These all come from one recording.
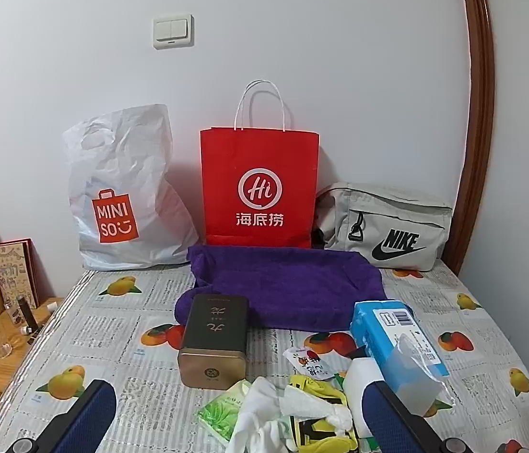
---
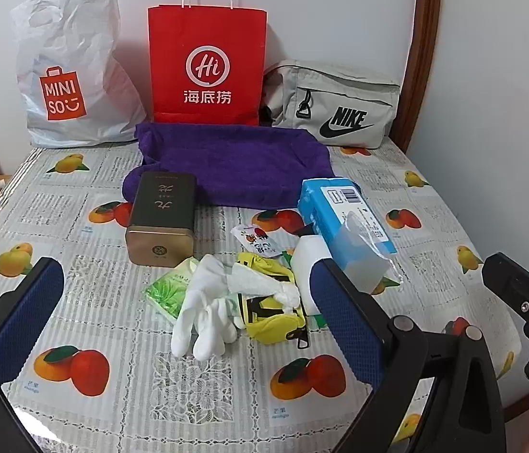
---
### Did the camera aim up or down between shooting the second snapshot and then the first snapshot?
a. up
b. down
a

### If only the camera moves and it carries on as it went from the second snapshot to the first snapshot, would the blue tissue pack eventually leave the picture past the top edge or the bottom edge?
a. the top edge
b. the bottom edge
b

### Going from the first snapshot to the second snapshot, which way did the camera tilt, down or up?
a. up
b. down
b

